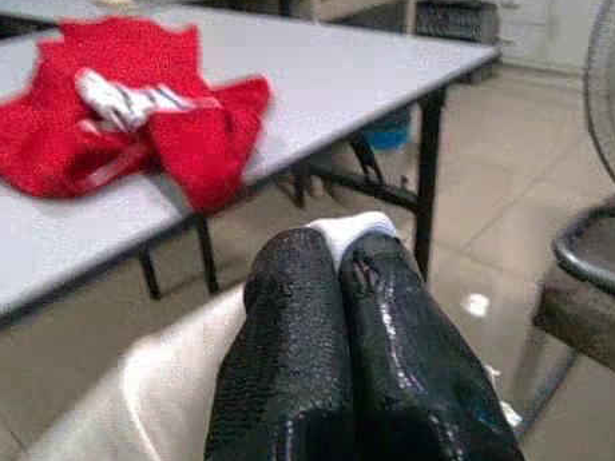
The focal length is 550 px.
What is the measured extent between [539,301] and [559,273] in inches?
1.93

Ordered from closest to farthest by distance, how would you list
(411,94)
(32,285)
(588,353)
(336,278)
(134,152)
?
(336,278) < (32,285) < (134,152) < (411,94) < (588,353)

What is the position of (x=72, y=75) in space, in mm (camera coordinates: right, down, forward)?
(-253, -167, 579)

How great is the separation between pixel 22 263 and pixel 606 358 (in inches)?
28.96

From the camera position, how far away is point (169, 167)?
37.5cm

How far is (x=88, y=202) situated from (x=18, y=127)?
175mm

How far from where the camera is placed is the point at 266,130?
510 mm

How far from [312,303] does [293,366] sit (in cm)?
1.0

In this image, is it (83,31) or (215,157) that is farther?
(83,31)

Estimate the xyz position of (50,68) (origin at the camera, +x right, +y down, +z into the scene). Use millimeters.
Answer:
(-285, -179, 593)

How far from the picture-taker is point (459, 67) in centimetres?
62.9

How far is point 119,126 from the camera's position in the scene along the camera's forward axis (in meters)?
0.46

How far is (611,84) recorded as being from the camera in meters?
0.68

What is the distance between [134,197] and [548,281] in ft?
2.04

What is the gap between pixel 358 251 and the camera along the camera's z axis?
8.4cm

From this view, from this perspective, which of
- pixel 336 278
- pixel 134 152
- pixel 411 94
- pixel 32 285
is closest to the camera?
pixel 336 278

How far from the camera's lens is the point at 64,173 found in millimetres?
406

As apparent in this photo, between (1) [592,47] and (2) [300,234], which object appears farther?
(1) [592,47]

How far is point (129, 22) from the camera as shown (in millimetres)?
825

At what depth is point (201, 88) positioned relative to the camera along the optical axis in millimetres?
535

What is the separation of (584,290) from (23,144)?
71.0 centimetres

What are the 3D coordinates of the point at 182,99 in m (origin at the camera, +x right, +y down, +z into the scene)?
(-0.110, -0.115, 0.476)
